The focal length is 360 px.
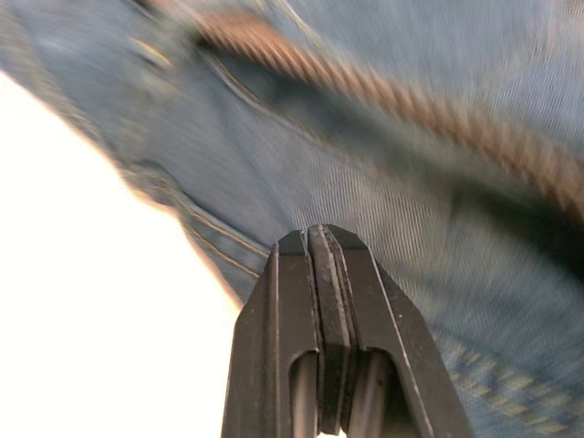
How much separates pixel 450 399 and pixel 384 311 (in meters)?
0.02

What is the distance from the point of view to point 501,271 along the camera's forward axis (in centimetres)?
9.1

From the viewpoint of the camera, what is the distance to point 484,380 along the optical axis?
0.09 meters

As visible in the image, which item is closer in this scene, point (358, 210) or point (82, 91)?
point (358, 210)

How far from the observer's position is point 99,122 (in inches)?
6.75

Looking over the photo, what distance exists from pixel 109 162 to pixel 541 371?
0.565 ft

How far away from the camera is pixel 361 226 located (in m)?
0.11

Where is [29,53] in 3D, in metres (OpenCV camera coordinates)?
(-0.145, -0.090, 0.195)

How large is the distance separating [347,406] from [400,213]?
5.7 centimetres

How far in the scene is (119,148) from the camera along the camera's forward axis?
0.16 meters

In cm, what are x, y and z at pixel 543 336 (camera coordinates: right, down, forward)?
(6.1, 2.9, 8.6)

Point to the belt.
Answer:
[411, 110]

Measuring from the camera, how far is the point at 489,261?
0.09 meters

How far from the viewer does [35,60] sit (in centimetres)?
19.3

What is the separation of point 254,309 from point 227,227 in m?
0.06

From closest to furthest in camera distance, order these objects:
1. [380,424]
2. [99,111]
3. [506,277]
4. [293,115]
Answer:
[380,424]
[506,277]
[293,115]
[99,111]

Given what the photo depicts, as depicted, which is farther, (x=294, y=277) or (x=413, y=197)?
(x=413, y=197)

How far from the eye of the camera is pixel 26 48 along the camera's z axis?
19.6cm
